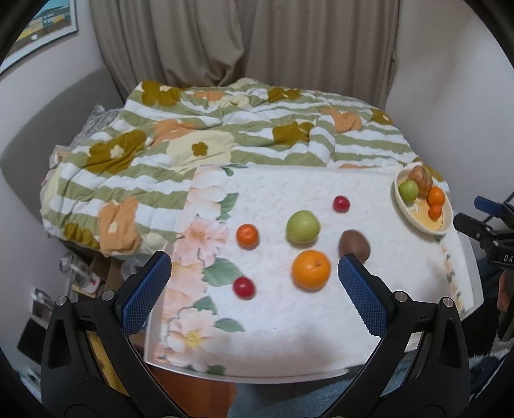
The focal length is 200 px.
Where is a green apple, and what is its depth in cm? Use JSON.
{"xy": [303, 227], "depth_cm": 29.4}
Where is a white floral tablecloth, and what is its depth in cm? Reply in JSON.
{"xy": [283, 322], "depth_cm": 24.2}
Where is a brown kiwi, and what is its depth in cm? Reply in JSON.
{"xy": [354, 245], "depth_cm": 27.6}
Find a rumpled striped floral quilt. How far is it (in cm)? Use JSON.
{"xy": [225, 135], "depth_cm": 77.3}
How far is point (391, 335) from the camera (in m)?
0.043
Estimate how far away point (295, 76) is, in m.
1.247
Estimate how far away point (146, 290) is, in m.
0.073
